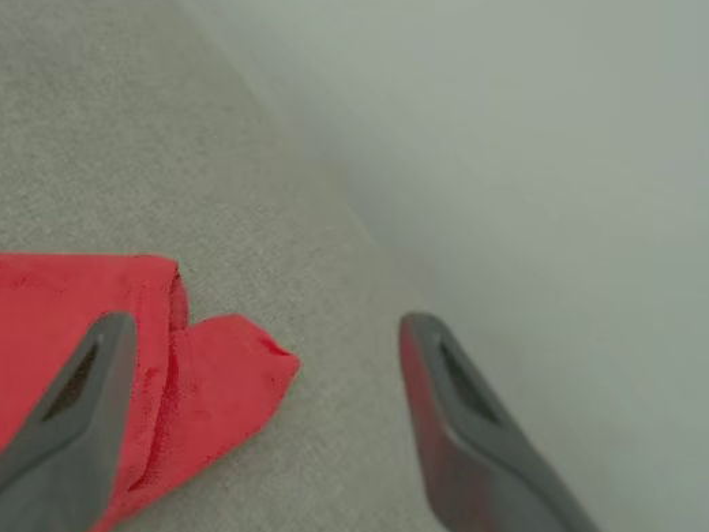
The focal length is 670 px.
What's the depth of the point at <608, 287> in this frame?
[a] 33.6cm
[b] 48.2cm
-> b
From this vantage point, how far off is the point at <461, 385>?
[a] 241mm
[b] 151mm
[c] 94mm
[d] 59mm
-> c
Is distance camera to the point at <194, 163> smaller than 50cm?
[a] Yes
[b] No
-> a
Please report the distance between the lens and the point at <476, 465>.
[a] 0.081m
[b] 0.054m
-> a
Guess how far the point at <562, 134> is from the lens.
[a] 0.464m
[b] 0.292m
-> a
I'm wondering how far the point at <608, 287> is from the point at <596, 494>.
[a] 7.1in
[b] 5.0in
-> a
